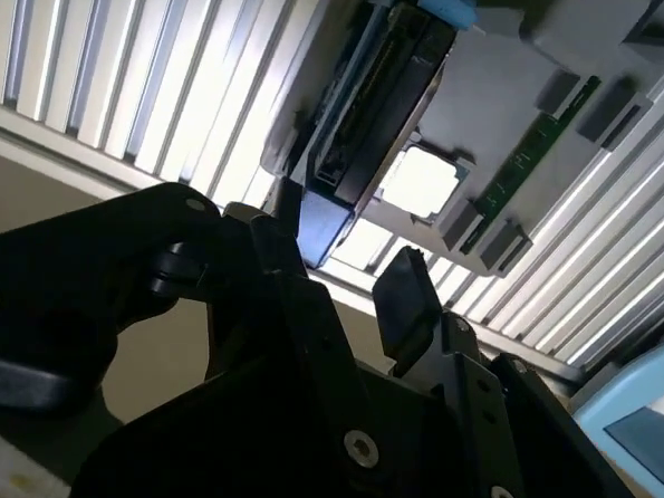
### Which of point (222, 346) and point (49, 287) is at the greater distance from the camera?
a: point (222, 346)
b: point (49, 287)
a

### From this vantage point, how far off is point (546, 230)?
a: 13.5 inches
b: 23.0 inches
a

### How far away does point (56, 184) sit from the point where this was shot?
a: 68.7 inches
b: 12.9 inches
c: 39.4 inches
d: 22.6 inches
b

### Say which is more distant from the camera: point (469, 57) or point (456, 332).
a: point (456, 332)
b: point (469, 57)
b

